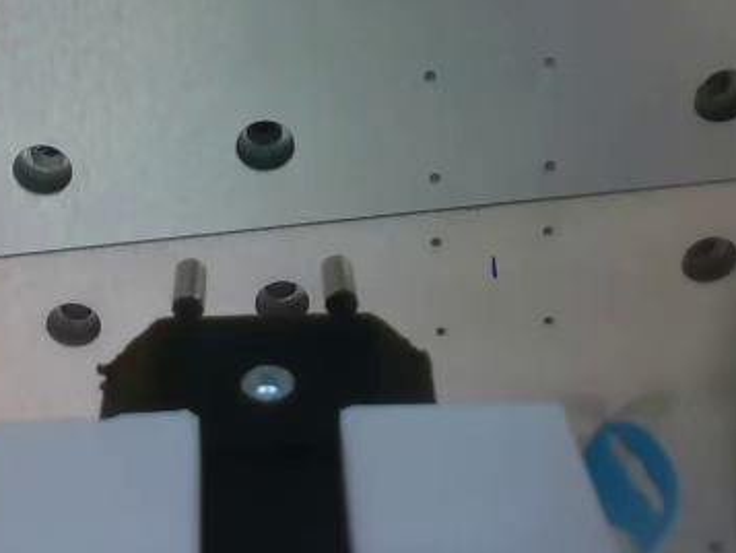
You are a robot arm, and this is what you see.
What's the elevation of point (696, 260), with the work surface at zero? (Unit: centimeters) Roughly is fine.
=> 0
